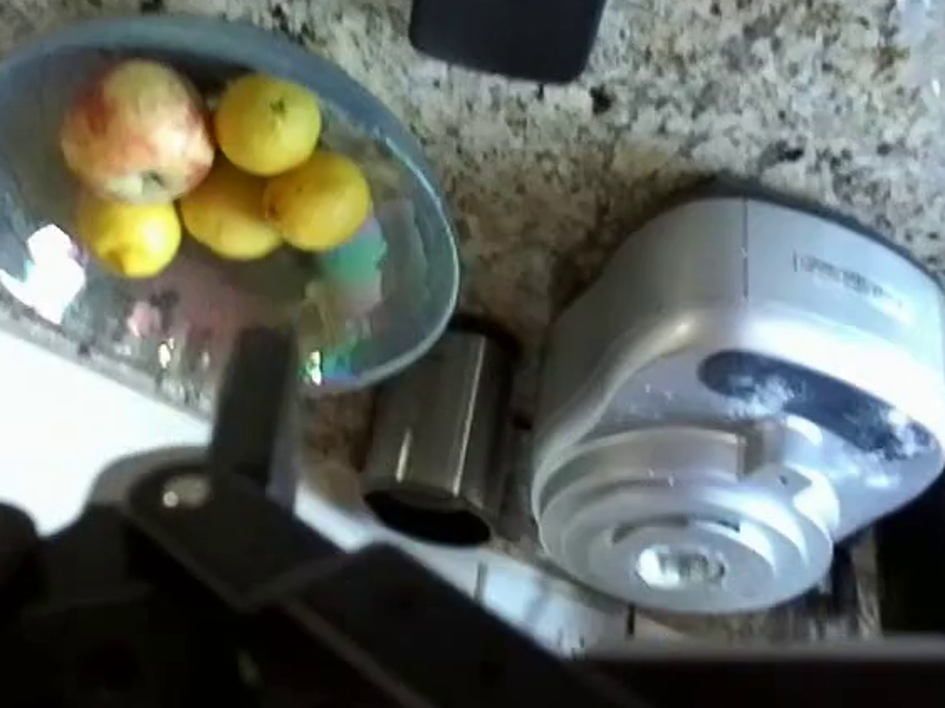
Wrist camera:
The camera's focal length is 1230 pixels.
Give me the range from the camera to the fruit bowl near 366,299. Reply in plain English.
The fruit bowl near 366,299 lies at roughly 74.2cm from the camera.
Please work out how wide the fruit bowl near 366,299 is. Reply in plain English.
The span of the fruit bowl near 366,299 from edge to edge is 28.5cm.
